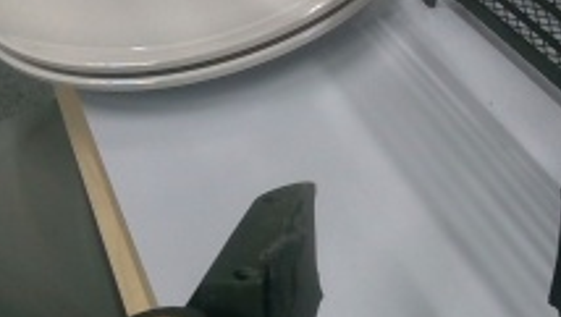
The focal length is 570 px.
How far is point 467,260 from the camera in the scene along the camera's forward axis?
15.8cm

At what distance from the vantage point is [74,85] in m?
0.22

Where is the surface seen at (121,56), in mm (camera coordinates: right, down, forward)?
(-53, -35, 213)

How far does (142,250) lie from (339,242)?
0.208 ft

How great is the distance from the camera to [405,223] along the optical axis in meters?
0.17

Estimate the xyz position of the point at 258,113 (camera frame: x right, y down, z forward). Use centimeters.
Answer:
(-0.7, -1.6, 21.5)

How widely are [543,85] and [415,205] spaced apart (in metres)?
0.07

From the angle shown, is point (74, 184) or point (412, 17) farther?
point (74, 184)

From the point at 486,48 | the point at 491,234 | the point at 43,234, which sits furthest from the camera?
the point at 43,234

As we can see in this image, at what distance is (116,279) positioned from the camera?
0.621ft

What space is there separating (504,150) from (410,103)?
0.04 metres

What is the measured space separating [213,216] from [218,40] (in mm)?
61

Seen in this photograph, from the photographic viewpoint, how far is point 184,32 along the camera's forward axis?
23.9 centimetres

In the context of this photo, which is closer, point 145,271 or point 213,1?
point 145,271

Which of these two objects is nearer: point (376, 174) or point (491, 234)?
point (491, 234)

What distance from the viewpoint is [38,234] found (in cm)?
27.0

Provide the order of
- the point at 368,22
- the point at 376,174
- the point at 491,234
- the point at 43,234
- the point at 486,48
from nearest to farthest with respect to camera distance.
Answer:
1. the point at 491,234
2. the point at 376,174
3. the point at 486,48
4. the point at 368,22
5. the point at 43,234

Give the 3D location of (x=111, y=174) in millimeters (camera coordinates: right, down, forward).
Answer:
(-58, 6, 215)

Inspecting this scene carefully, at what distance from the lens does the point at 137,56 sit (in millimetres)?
211

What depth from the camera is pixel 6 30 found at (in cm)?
24.4

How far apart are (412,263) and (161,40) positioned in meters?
0.14

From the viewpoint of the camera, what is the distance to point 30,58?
0.23 metres

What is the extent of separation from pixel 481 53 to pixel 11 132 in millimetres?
237
